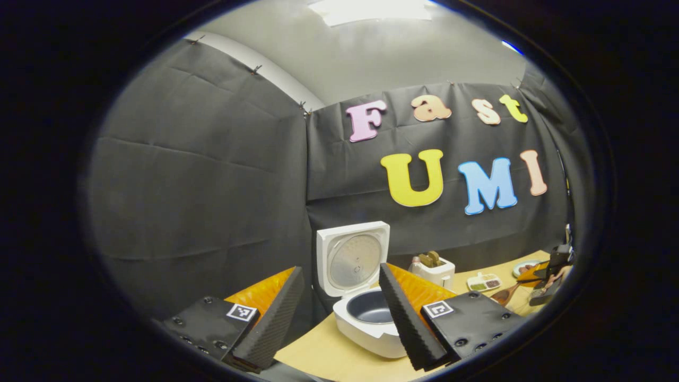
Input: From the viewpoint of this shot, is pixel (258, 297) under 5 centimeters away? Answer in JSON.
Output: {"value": false}
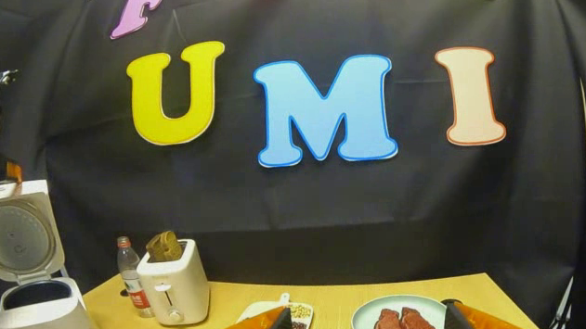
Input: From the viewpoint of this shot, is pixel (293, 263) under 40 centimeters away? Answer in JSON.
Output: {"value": false}
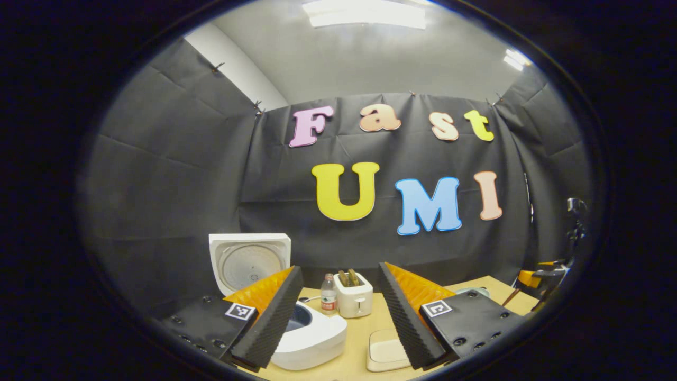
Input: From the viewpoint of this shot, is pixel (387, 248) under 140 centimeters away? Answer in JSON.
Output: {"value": true}
